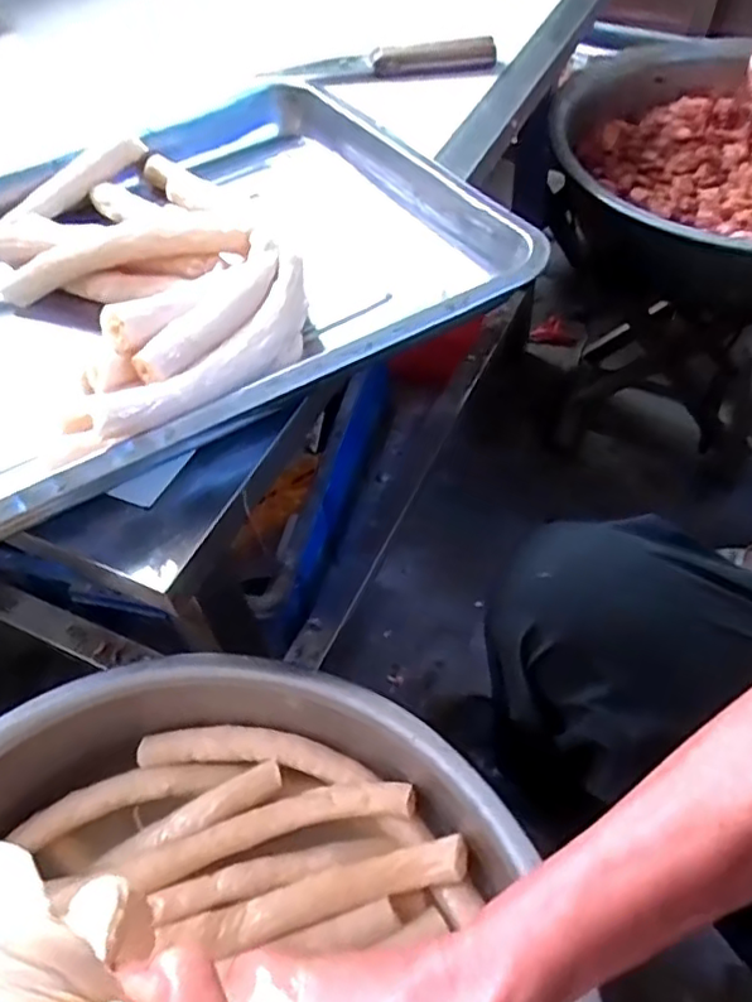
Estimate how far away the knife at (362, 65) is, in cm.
64.8
